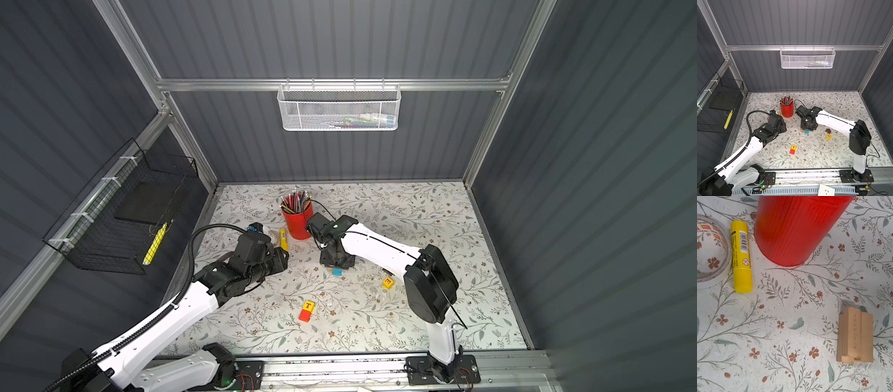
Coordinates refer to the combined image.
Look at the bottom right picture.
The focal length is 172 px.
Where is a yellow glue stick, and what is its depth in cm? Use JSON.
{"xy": [741, 257], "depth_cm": 24.1}
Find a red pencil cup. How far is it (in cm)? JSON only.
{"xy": [801, 212], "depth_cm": 18.4}
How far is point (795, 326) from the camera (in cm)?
27.4
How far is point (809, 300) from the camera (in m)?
0.292
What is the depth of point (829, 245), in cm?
33.3
